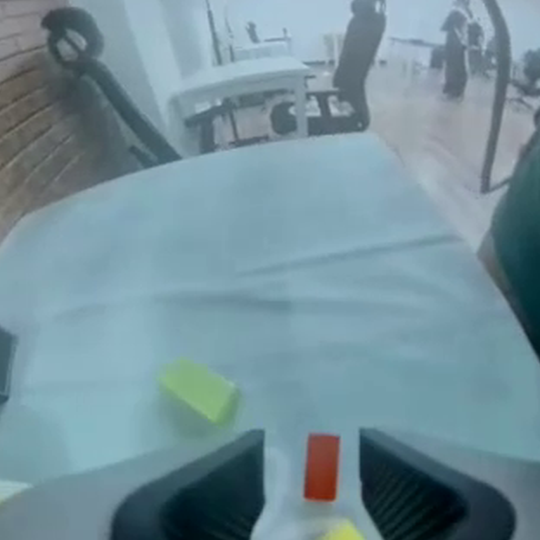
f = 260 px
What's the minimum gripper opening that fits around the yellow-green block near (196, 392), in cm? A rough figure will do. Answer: approx. 3 centimetres
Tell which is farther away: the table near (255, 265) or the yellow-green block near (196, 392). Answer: the table
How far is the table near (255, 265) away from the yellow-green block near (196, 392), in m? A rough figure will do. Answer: approx. 0.14 metres
